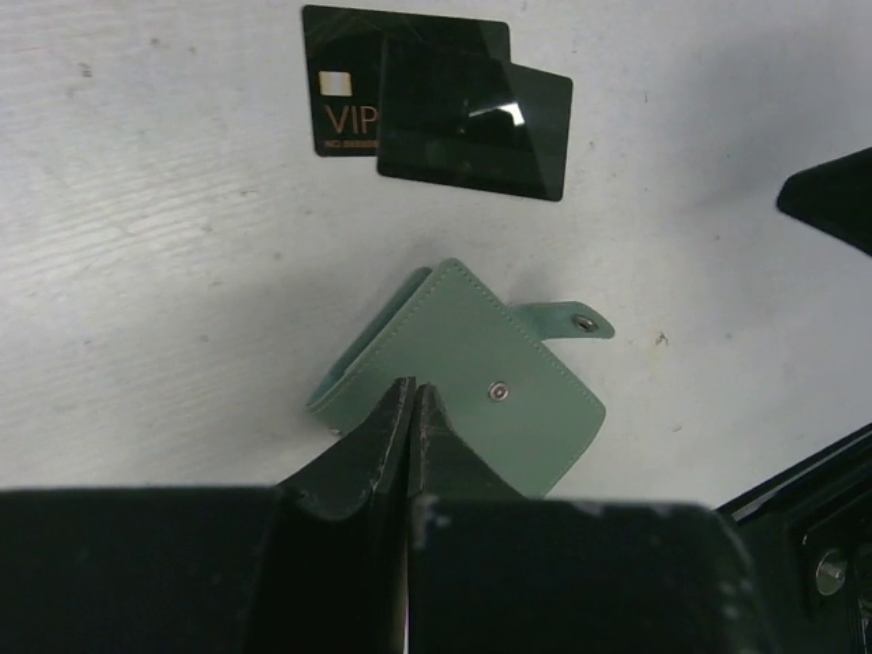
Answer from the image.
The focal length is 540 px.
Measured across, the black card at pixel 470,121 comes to 2.1 inches.
